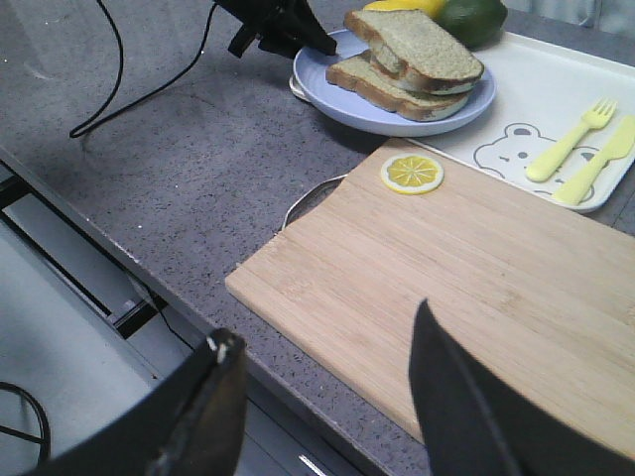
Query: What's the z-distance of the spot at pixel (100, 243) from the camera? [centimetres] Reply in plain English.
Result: From where the picture was taken, the spot at pixel (100, 243) is about 48.4 centimetres away.
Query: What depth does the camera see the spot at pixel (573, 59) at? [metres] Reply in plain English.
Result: The range from the camera to the spot at pixel (573, 59) is 0.603 metres.
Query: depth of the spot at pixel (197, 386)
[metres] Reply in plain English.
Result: The distance between the lens and the spot at pixel (197, 386) is 0.085 metres.
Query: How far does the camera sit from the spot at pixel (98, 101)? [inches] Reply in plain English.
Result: The spot at pixel (98, 101) is at a depth of 24.7 inches.
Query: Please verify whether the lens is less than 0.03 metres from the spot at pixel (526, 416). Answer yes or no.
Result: no
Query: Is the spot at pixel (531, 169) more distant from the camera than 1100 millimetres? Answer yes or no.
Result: no
